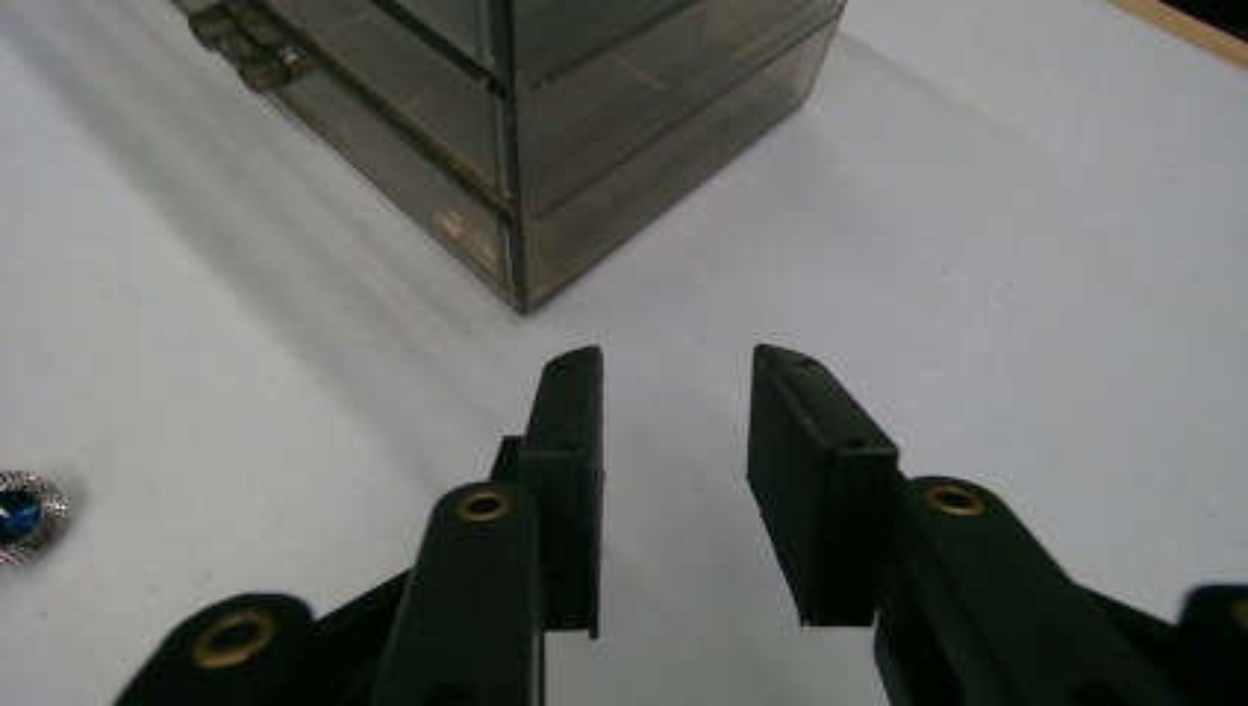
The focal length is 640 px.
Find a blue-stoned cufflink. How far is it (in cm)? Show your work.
Location: (33, 507)
Opposite edges: (33, 475), (33, 554)
Size in the image = 554 - 475 = 79 px
Real size: about 1.6 cm
Depth = focal length * real size / size in the image = 640 * 1.6 / 79 = 13.0 cm
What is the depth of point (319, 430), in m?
0.150
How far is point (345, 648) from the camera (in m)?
0.062
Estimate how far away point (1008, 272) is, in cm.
19.7
